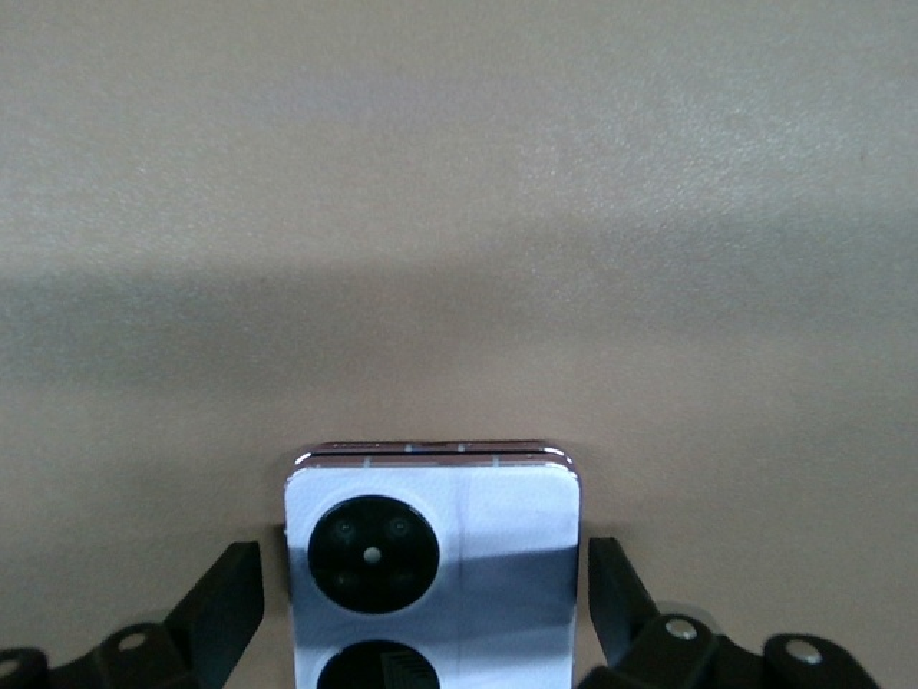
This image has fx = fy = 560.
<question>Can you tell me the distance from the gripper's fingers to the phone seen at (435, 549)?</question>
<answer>The distance from the fingertips to the phone seen at (435, 549) is 0.031 m.</answer>
